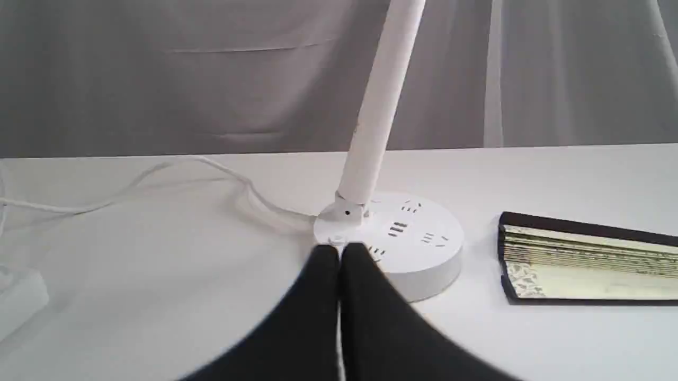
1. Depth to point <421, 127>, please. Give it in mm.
1408 mm
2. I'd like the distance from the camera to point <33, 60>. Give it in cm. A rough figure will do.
142 cm
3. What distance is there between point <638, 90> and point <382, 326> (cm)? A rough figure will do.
159 cm
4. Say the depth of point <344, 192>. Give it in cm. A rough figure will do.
45 cm
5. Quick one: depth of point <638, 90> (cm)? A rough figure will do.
139 cm
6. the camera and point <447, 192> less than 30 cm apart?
No
